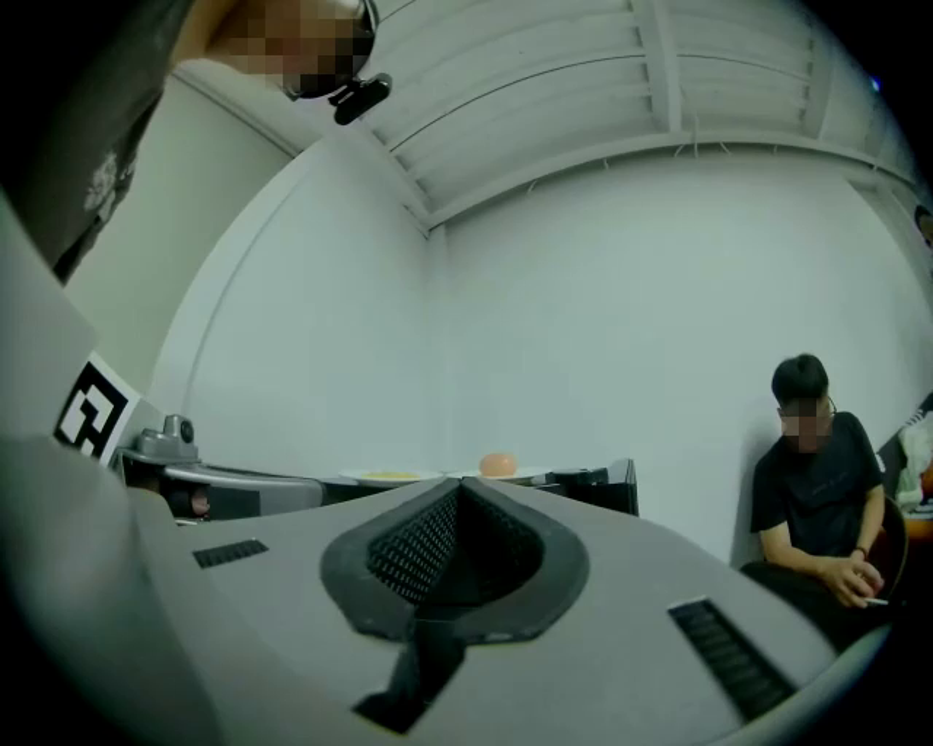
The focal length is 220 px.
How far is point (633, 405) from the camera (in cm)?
71.2
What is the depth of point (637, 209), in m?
0.86
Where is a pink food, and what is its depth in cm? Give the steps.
Position in the image: (499, 464)
Endpoints: (478, 466), (516, 466)
Size in pixels = 516 - 478 = 38 px
Actual size: about 5.7 cm
Depth = focal length * actual size / size in pixels = 220 * 5.7 / 38 = 33.0 cm
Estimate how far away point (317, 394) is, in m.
0.66
